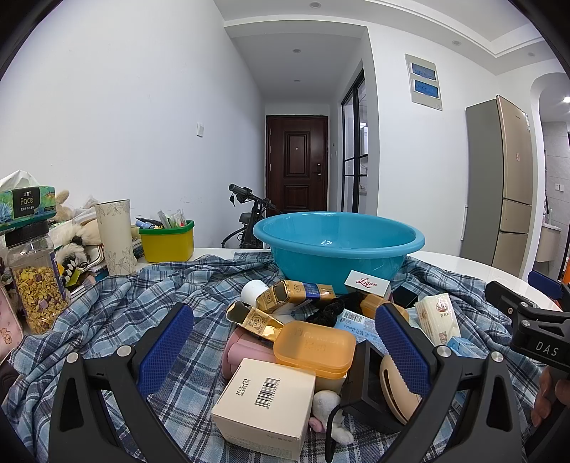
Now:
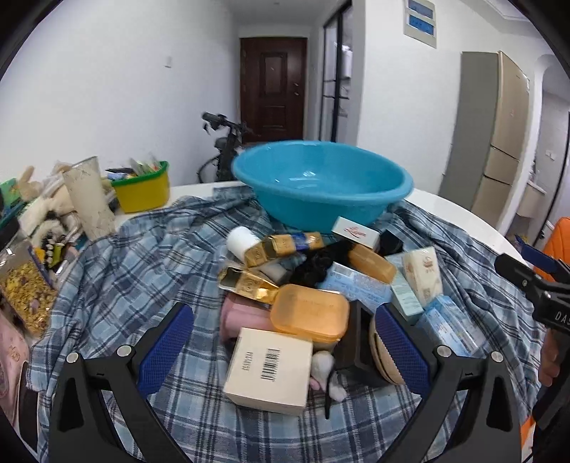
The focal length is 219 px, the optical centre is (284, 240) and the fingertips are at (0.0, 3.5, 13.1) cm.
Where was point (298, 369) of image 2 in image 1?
[297, 399]
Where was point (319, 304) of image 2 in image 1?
[325, 339]
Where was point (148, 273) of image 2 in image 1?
[161, 310]
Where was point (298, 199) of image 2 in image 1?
[313, 255]
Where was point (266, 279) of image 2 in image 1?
[274, 318]
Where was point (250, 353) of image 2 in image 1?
[247, 380]
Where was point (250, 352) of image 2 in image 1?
[248, 379]
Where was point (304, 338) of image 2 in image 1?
[307, 370]
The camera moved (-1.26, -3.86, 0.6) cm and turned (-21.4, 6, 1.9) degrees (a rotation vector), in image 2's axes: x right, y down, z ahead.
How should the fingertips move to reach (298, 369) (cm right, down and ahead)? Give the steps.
Match in image 1: (297, 399)
Lens distortion: too large to triangulate
Depth ≈ 13.8 cm
Right of the camera ≈ 1.0 cm
Down from the camera ≈ 9.3 cm
Offset = (right, down, depth) - fingertips = (1.0, 9.3, 13.8) - (0.0, 3.5, 13.1) = (1.0, 5.8, 0.7) cm
Between the fingers? no
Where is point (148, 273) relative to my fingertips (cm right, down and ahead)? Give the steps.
Match in image 1: (161, 310)
Lens distortion: too large to triangulate
Depth ≈ 25.6 cm
Right of the camera ≈ -18.6 cm
Down from the camera ≈ 4.5 cm
Offset = (right, down, depth) - fingertips = (-18.6, 4.5, 25.6) - (0.0, 3.5, 13.1) = (-18.6, 1.0, 12.5) cm
Between the fingers? no
